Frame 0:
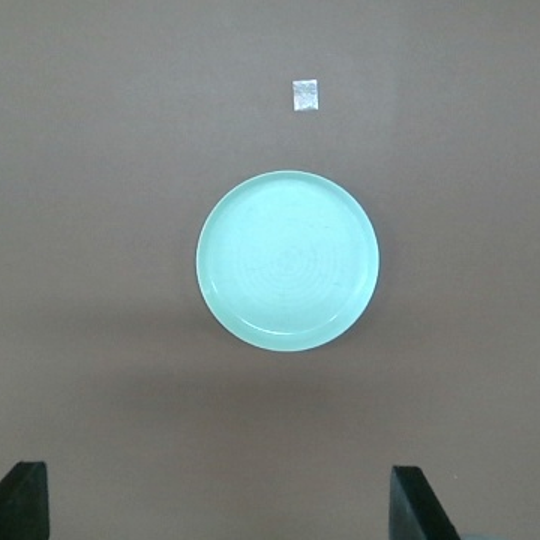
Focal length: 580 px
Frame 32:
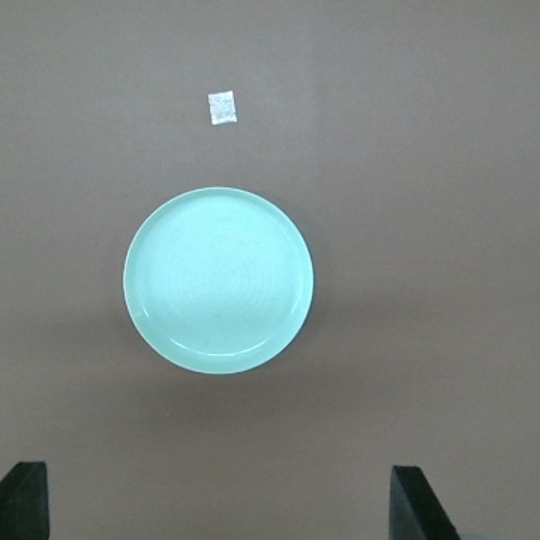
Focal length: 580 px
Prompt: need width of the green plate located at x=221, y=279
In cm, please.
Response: 19 centimeters

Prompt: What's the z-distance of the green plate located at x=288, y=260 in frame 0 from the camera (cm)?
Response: 60 centimeters

